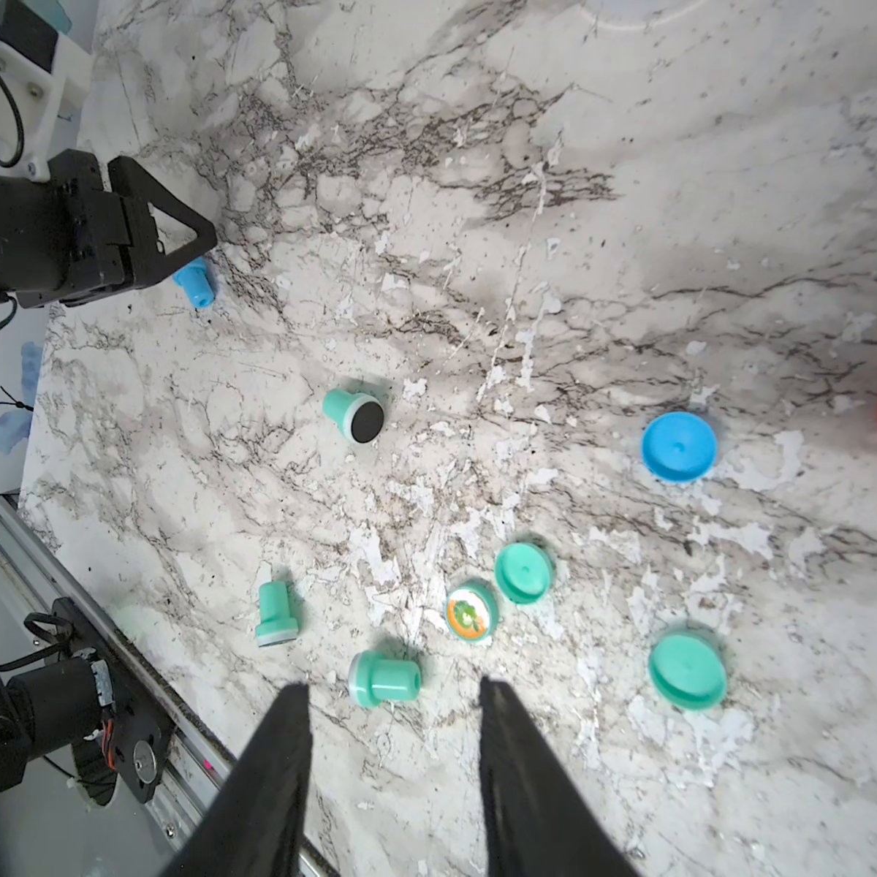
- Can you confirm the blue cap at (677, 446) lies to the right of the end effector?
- Yep
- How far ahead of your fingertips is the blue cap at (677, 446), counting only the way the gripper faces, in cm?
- 11.5cm
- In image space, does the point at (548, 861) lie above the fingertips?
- Nope
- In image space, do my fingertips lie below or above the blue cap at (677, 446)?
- Below
